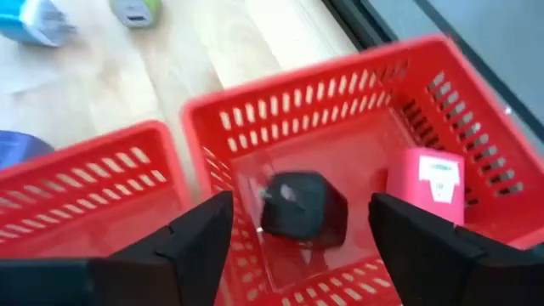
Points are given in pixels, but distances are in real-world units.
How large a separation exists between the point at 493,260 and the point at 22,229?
0.674 ft

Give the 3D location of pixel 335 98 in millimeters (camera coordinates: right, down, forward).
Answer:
(37, -33, 163)

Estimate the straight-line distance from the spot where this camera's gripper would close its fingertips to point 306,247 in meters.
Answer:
0.059

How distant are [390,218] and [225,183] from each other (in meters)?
0.091

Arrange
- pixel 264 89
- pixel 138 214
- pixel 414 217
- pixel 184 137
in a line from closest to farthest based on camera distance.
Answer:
1. pixel 414 217
2. pixel 264 89
3. pixel 138 214
4. pixel 184 137

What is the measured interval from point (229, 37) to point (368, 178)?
148 millimetres

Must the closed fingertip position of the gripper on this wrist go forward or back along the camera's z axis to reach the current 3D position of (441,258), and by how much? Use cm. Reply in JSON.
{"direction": "back", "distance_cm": 4.3}

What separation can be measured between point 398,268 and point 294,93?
0.316ft

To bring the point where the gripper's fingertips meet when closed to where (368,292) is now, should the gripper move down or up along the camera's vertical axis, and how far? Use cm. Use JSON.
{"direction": "down", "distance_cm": 5.1}

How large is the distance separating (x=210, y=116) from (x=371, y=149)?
0.351ft

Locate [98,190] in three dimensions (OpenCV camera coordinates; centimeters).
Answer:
(-9.4, 2.0, 14.8)

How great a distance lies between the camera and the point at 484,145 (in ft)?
0.478

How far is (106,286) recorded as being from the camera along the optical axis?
3.9cm

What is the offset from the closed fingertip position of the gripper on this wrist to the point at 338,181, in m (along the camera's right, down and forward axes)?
(0.031, -0.002, 0.064)

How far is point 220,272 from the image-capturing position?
0.089 meters

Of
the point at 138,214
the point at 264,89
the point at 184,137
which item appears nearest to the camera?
the point at 264,89

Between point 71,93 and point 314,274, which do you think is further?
point 71,93

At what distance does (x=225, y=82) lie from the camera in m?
0.199

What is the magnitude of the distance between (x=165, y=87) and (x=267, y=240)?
127 mm

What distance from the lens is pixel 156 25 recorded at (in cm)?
21.6

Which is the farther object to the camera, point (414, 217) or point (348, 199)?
point (348, 199)

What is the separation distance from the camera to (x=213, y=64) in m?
0.205

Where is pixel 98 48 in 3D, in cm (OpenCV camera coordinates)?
(-13.1, -8.0, 20.6)

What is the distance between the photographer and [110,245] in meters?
0.155

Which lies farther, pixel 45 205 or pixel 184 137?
pixel 184 137

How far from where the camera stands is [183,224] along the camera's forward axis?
0.246ft

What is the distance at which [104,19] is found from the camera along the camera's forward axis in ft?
0.709
